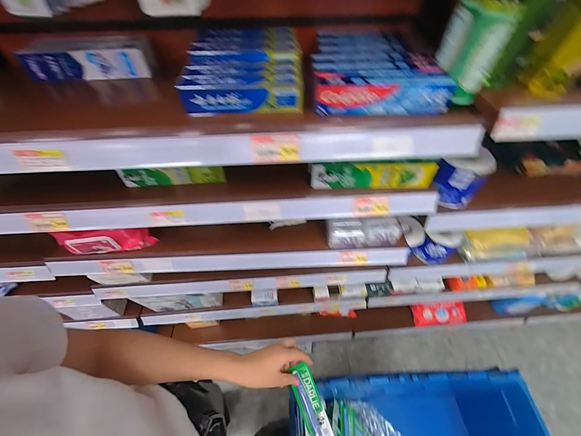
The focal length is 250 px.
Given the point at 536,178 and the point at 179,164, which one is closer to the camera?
the point at 179,164

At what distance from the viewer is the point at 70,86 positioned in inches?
18.02

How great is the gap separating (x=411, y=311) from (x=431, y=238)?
688mm

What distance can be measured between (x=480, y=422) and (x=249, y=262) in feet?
2.58

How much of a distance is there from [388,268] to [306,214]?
418 mm

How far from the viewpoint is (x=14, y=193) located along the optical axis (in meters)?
0.53

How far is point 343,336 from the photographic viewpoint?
4.092 feet

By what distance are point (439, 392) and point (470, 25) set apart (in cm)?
95.8

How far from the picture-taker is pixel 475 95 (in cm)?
39.4

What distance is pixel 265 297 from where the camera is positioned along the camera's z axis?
3.094ft

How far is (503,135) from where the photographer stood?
378mm

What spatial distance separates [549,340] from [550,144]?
1366 millimetres

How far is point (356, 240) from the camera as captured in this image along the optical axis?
0.59 m

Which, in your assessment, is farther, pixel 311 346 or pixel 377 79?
pixel 311 346

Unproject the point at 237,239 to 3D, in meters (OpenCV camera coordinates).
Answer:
(-0.132, 0.055, 0.632)

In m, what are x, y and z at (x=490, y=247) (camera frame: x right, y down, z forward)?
(0.584, 0.086, 0.731)

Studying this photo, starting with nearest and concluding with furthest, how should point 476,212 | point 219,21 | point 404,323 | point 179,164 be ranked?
1. point 179,164
2. point 219,21
3. point 476,212
4. point 404,323

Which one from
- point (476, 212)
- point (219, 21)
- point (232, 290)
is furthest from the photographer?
point (232, 290)

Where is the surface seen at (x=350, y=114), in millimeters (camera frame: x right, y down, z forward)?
(97, -165, 401)

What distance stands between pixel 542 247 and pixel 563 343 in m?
1.06

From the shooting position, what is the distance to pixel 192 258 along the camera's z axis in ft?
1.98

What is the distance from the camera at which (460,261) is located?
2.586ft

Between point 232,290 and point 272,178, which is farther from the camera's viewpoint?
point 232,290
